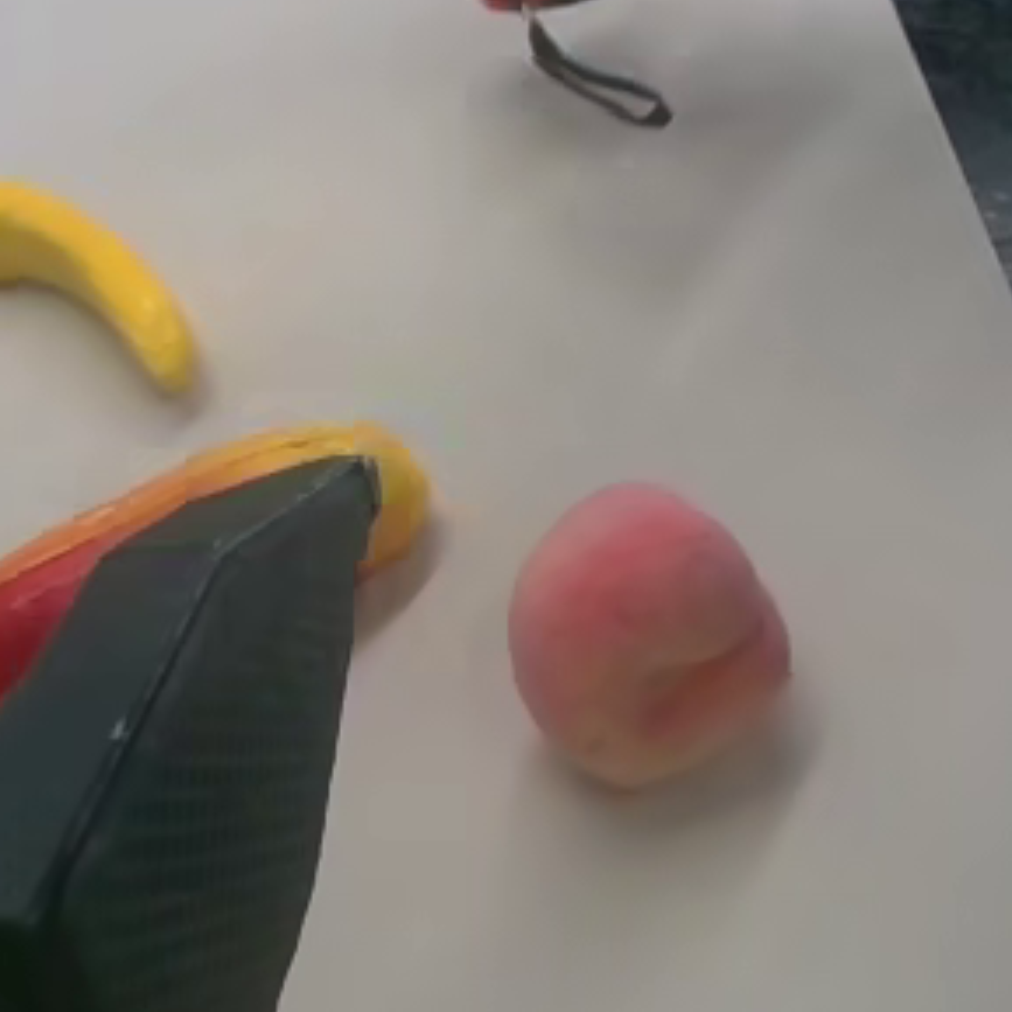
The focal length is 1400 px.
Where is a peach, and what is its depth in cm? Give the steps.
Pixel: (646, 628)
Edge pixels: (571, 511), (705, 757)
Span in the image = sqrt((705 - 571)^2 + (757 - 511)^2) = 280 px
True span ≈ 5.6 cm
Depth = focal length * true span / span in the image = 1400 * 5.6 / 280 = 28.0 cm
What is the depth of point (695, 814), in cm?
29.1
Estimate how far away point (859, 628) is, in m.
0.323
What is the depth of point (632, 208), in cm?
45.6
